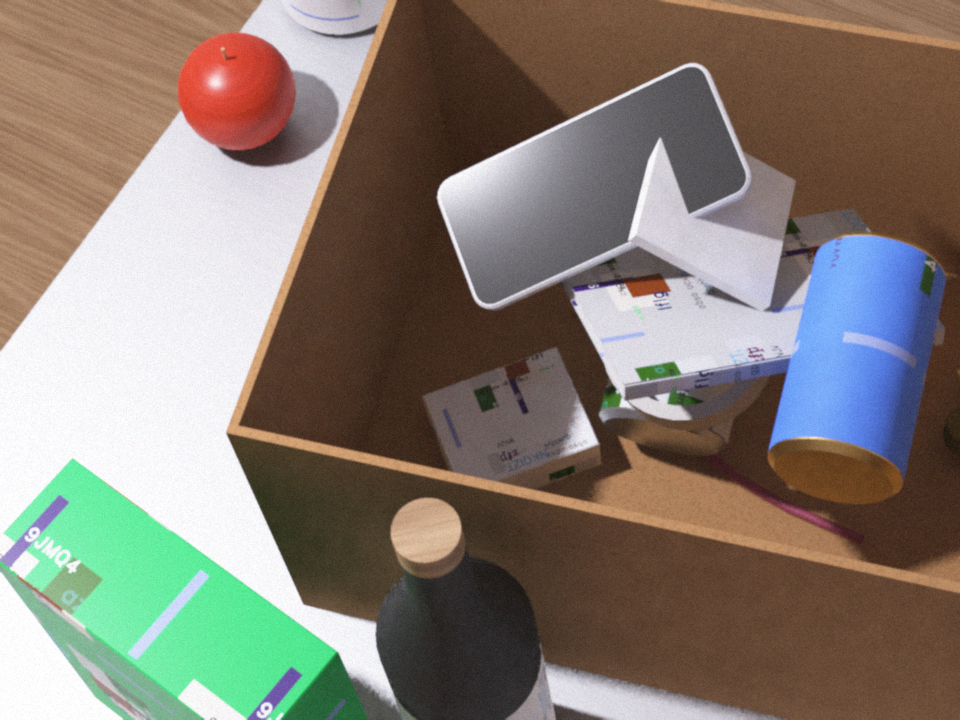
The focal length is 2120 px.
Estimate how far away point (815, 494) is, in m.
1.050
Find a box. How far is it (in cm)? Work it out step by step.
Pixel: (515, 424)
Edge pixels: (443, 455), (581, 404)
Size in pixels = sqrt((581 - 443)^2 + (455 - 404)^2) = 147 px
Physical size ≈ 8.5 cm
Depth = focal length * physical size / size in pixels = 2120 * 8.5 / 147 = 122.6 cm
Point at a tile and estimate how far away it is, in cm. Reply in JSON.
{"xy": [720, 236], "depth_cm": 109.4}
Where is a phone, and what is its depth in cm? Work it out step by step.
Pixel: (589, 186)
Edge pixels: (456, 249), (730, 123)
Size in pixels = sqrt((730 - 456)^2 + (249 - 123)^2) = 302 px
Physical size ≈ 15.9 cm
Depth = focal length * physical size / size in pixels = 2120 * 15.9 / 302 = 111.6 cm
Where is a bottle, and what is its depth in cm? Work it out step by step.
Pixel: (457, 628)
Edge pixels: (375, 631), (529, 600)
Size in pixels = sqrt((529 - 375)^2 + (631 - 600)^2) = 157 px
Physical size ≈ 7.3 cm
Depth = focal length * physical size / size in pixels = 2120 * 7.3 / 157 = 98.6 cm
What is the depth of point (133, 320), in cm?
131.8
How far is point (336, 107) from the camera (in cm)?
138.1
